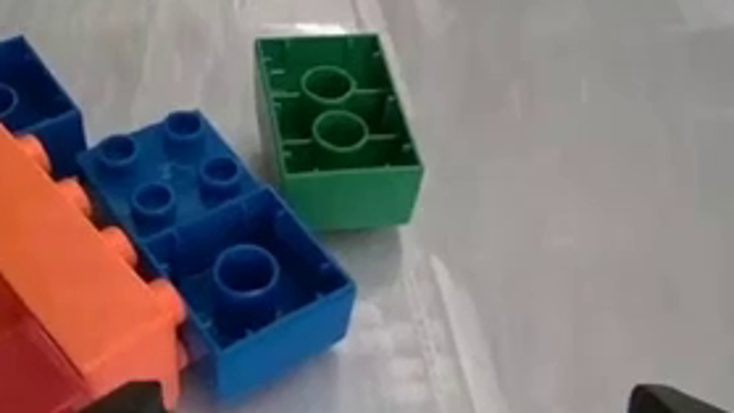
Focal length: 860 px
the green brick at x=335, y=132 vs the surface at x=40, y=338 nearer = The surface at x=40, y=338
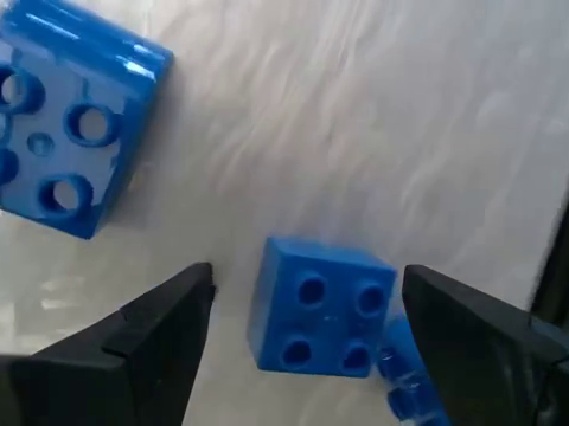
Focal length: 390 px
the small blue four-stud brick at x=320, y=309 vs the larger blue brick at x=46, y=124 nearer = The larger blue brick
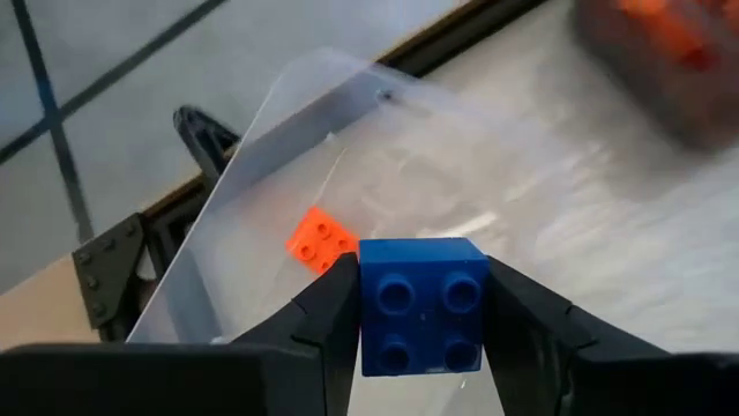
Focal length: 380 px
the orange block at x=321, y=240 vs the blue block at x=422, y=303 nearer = The blue block
